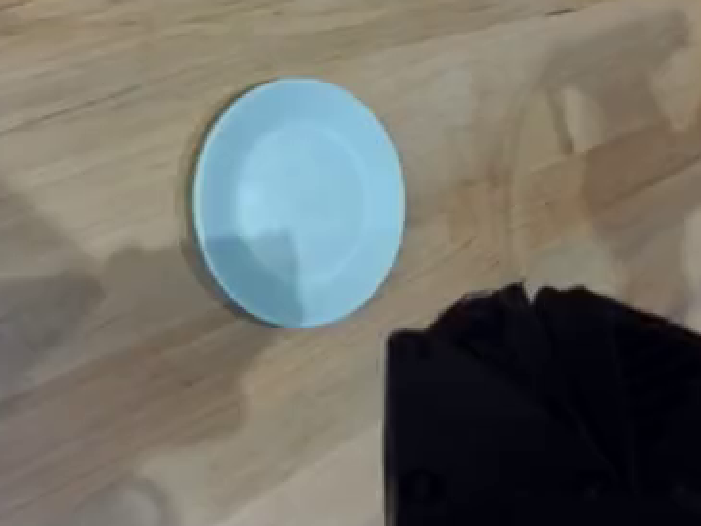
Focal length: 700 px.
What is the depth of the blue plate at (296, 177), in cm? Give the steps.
Physical size ≈ 11.4 cm
Edge pixels: (298, 79), (298, 327)
Size in pixels = 327 − 79 = 248 px
Depth = focal length × physical size / size in pixels = 700 × 11.4 / 248 = 32.2 cm
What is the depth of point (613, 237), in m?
0.491
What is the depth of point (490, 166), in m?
0.411
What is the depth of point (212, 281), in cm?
30.5
